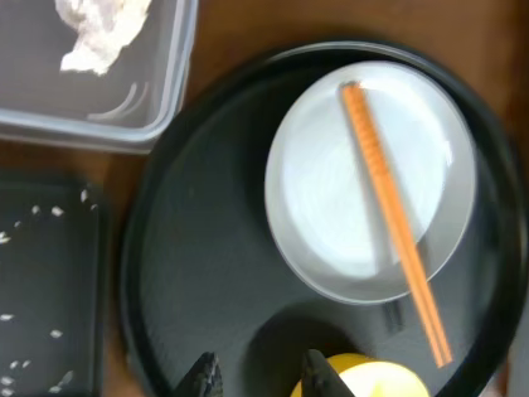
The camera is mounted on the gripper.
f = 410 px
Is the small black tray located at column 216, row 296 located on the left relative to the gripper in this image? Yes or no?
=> yes
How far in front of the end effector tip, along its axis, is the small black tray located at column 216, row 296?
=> 18.8 centimeters
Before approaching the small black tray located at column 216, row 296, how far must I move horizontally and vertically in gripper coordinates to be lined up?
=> left: 3.8 centimeters / down: 11.4 centimeters
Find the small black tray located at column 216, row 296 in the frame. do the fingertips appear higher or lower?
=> lower
